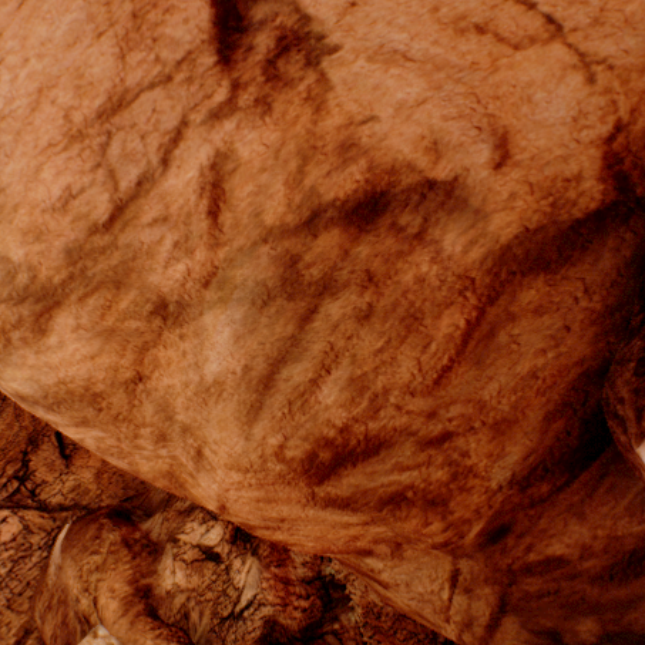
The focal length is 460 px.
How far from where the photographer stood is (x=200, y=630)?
38.5 ft

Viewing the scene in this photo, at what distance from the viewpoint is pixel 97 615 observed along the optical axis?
11.5 meters

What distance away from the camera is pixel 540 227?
14.2ft

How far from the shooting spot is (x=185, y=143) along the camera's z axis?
487 cm

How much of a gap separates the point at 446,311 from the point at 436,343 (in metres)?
0.34

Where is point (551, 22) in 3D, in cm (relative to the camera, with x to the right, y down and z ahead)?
(220, -288, 444)

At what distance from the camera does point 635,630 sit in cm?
607

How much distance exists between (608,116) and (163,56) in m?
4.52

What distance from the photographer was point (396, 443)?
5.23 m

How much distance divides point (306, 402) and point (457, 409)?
64.9 inches

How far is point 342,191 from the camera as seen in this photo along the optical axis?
461cm

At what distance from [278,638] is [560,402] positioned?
35.9ft

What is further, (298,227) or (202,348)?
(202,348)

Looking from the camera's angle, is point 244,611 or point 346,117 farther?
point 244,611

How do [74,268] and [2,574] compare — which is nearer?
[74,268]

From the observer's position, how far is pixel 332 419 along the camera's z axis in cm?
498

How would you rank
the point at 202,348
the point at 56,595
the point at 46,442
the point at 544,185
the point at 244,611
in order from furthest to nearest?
the point at 46,442 → the point at 56,595 → the point at 244,611 → the point at 202,348 → the point at 544,185

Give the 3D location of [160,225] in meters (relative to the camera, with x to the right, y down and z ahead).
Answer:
(-1.81, -1.08, 5.10)

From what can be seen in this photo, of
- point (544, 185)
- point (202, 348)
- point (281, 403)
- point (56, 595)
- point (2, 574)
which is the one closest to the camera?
point (544, 185)

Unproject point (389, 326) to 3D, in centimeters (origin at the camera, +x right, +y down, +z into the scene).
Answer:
(68, 5, 465)

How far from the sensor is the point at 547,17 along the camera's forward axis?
175 inches

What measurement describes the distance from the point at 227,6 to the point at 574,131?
376 centimetres

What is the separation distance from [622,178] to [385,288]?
2.42 meters
